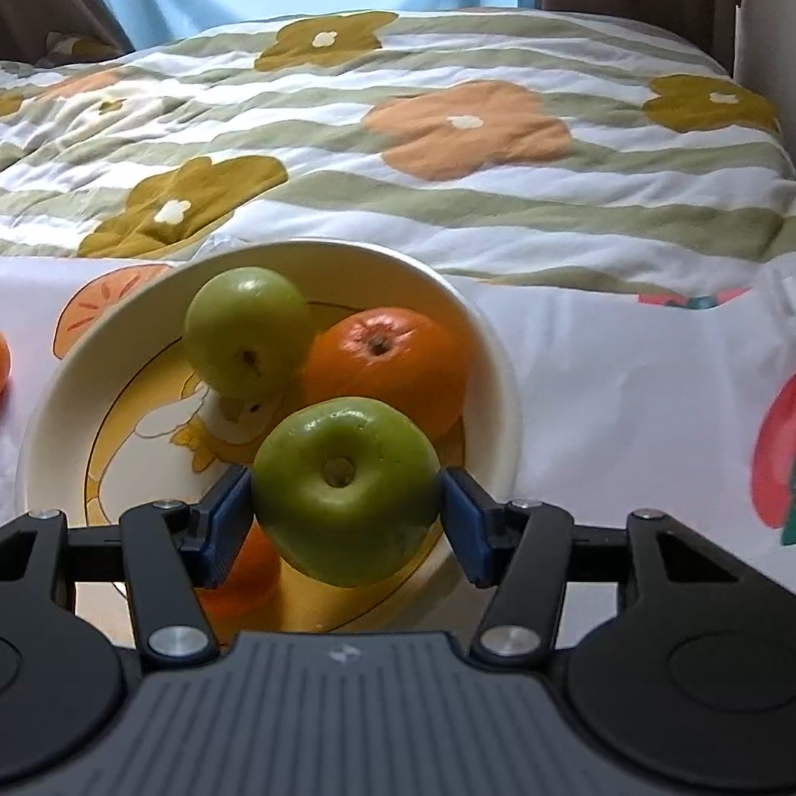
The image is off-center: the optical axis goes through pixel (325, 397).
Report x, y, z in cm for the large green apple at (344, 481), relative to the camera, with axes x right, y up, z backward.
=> (0.1, -3.1, -12.6)
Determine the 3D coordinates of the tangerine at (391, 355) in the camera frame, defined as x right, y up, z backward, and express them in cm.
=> (1.7, -0.4, -18.9)
